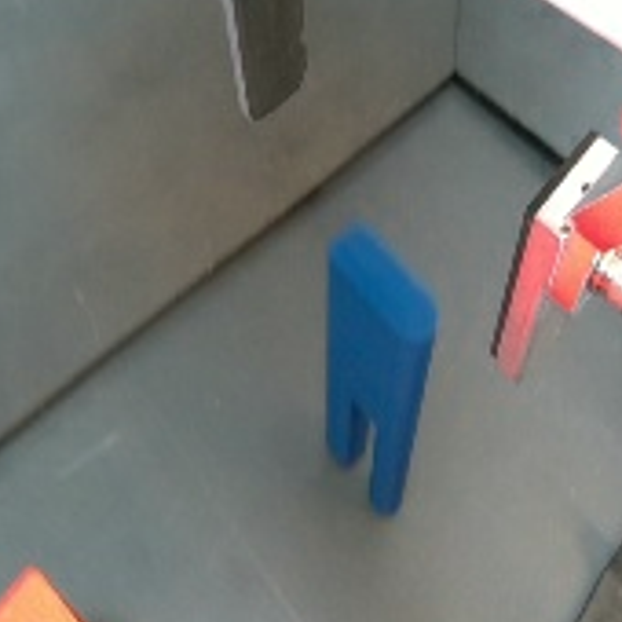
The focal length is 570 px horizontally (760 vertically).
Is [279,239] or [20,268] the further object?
[279,239]

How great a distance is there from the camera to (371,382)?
0.639 feet

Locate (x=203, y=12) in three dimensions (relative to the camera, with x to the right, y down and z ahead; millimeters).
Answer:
(-54, -112, 290)

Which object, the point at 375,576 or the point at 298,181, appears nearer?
the point at 375,576

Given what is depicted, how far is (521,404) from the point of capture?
268 mm

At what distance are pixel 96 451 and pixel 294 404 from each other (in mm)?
89

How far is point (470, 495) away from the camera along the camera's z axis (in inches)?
9.74

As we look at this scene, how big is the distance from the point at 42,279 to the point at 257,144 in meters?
0.116

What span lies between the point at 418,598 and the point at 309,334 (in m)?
0.109

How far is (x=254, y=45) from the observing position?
145 millimetres

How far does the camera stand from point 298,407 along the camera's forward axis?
0.883 ft

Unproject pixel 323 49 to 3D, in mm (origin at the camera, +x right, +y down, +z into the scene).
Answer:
(8, -111, 324)

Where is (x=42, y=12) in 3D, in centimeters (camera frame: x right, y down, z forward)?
(-11.7, -9.8, 25.7)

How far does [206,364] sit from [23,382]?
7.9 cm

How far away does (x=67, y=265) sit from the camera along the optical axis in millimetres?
266

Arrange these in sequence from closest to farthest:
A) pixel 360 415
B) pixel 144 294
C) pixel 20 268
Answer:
pixel 360 415
pixel 20 268
pixel 144 294

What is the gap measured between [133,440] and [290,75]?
0.529 ft

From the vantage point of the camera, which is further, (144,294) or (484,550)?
(144,294)

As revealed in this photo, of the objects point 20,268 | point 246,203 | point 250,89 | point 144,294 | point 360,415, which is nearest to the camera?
point 250,89

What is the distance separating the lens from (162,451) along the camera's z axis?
0.854 ft

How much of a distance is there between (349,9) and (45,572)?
26.4cm

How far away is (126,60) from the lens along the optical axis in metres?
0.274

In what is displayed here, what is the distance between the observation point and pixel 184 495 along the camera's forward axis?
0.251 metres
